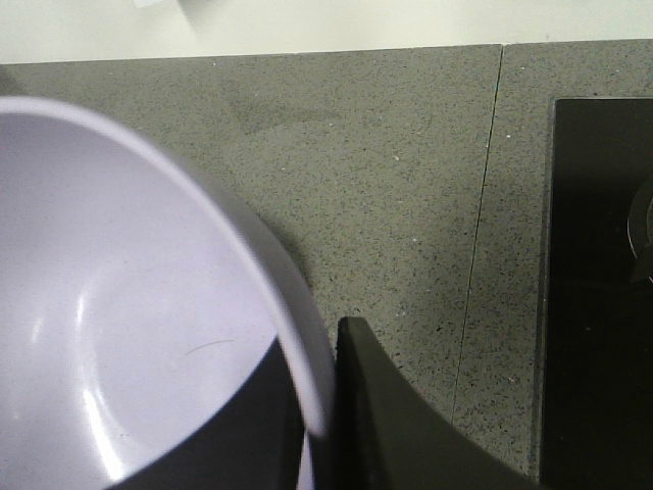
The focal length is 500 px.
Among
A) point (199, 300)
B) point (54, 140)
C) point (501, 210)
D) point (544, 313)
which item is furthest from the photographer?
point (501, 210)

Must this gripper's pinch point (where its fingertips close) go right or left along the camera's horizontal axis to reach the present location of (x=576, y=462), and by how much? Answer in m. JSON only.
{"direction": "right", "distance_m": 0.157}

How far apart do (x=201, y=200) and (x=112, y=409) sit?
10.1 cm

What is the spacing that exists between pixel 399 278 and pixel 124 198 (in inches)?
12.92

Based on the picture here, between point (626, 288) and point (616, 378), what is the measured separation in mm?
72

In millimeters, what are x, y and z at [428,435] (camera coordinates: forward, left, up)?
(72, -14, -29)

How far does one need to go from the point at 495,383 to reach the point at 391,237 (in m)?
0.16

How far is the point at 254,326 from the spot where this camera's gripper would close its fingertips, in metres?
0.03

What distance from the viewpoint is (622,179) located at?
0.44m

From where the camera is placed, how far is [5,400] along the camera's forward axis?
151 millimetres

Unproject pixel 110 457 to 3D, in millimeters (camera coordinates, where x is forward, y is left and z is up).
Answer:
(152, 65, -68)

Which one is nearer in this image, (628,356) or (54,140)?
(54,140)

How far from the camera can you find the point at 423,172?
50.6 centimetres

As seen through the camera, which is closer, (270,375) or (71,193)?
(270,375)

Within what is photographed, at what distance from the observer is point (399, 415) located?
77mm

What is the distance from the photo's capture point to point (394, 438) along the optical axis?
2.76 inches

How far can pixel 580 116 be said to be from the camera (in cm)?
49.4

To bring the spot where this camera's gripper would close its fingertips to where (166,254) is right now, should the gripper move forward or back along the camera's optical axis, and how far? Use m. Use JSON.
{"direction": "forward", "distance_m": 0.026}

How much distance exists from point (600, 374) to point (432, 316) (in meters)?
0.12

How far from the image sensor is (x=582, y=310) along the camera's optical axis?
1.249 feet

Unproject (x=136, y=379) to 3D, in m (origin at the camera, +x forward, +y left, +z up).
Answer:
(0.155, 0.058, -0.046)

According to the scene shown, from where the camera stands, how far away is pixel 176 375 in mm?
151

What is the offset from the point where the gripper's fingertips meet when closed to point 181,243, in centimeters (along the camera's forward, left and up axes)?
(2.1, 4.1, 2.6)

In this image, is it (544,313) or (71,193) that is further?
(544,313)

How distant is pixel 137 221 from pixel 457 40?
55.4cm

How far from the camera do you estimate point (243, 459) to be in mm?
64

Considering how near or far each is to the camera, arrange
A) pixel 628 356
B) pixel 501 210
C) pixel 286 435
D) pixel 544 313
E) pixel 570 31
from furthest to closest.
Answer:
pixel 570 31 > pixel 501 210 > pixel 544 313 > pixel 628 356 > pixel 286 435
